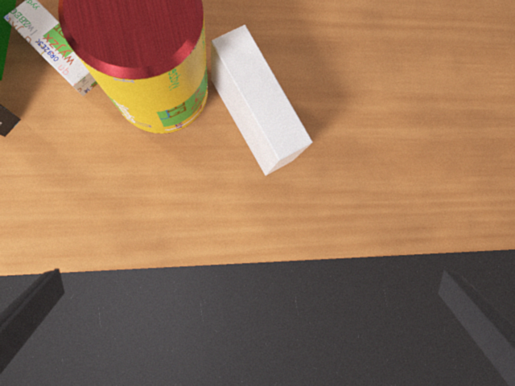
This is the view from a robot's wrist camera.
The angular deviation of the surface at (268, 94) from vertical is 90°.
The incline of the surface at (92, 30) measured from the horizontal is 0°.
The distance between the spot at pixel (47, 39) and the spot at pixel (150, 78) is 13.8 cm.
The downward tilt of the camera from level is 81°.
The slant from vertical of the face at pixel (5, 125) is 0°.
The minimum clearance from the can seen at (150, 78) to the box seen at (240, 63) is 0.4 cm.
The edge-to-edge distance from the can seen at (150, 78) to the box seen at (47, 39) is 0.7 cm.
